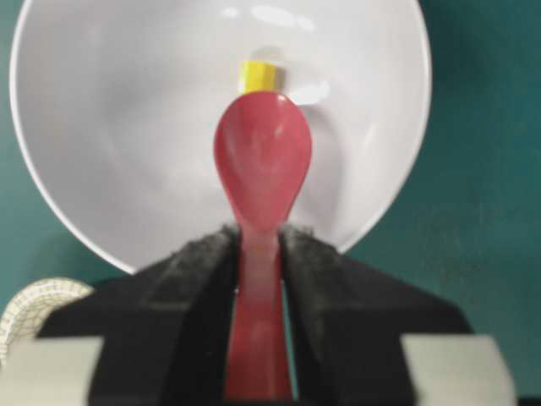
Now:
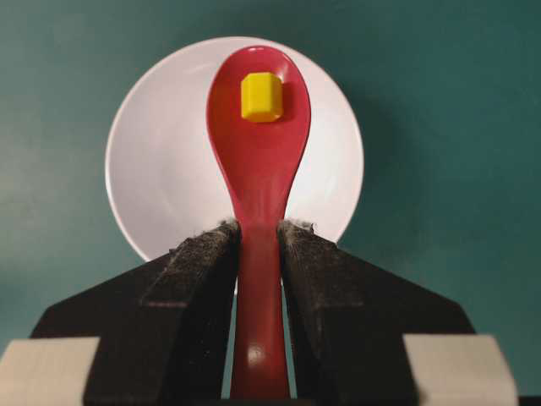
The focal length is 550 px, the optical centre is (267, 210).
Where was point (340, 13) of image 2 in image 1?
out of view
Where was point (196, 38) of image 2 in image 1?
out of view
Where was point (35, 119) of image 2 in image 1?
out of view
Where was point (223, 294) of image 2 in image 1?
on the gripper
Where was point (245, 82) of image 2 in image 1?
moved
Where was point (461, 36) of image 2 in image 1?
out of view
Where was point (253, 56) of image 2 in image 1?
moved
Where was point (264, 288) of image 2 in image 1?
moved
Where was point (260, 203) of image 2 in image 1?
moved
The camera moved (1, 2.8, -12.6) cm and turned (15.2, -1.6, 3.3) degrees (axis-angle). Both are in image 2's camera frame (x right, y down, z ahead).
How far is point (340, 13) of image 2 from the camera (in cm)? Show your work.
In image 1: out of view, so can't triangulate
Depth ≈ 38.7 cm
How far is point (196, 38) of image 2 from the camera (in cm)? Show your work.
In image 1: out of view, so can't triangulate
Depth ≈ 39.2 cm
